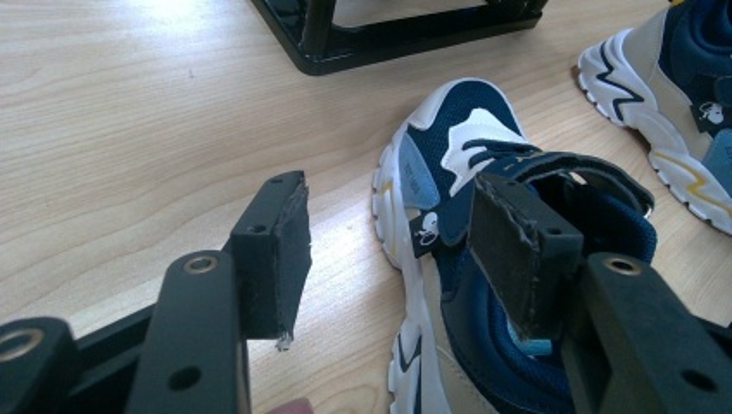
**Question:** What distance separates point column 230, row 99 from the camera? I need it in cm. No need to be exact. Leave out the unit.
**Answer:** 23

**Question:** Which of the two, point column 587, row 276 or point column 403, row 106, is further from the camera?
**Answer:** point column 403, row 106

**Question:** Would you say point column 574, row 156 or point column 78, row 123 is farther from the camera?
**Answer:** point column 78, row 123

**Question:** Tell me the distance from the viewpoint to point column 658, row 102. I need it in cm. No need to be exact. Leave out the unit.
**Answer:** 30

